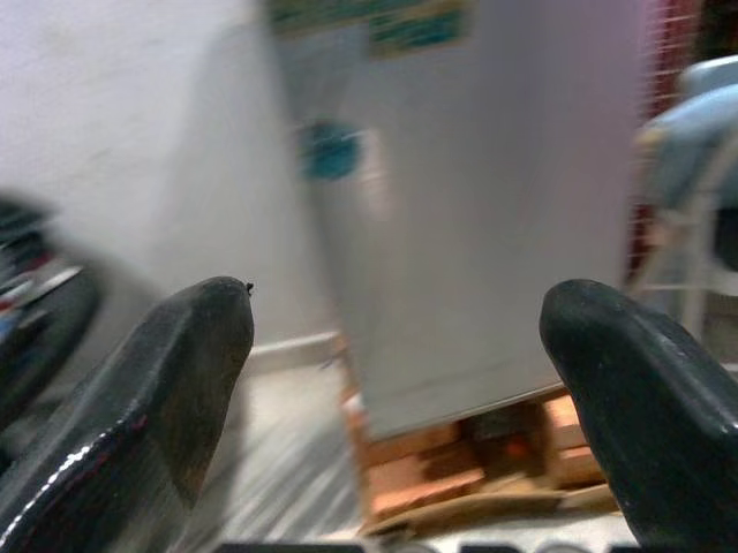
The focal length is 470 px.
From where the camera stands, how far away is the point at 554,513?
0.853 meters

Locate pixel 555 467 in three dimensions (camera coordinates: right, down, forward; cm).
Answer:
(33.3, 34.1, 83.5)

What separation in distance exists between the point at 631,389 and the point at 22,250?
40.74 inches

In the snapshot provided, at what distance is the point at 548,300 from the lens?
0.315 ft

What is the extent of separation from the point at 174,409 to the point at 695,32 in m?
1.213

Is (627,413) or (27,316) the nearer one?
(627,413)

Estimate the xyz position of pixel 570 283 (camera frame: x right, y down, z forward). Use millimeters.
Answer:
(39, 1, 91)

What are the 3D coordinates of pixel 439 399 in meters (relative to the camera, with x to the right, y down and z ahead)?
(0.118, 0.207, 0.793)

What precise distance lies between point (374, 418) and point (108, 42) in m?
0.833

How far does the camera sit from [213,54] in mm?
884

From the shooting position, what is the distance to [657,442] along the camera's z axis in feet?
0.219

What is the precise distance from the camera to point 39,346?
0.785m

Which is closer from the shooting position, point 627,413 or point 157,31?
point 627,413

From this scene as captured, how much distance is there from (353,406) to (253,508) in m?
0.311

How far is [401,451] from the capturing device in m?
0.913

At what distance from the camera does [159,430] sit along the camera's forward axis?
61 mm

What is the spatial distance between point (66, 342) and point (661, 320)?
943 millimetres

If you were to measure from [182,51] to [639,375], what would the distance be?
999 mm

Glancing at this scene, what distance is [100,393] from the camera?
0.060 meters

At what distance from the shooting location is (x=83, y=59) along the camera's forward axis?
0.862 metres
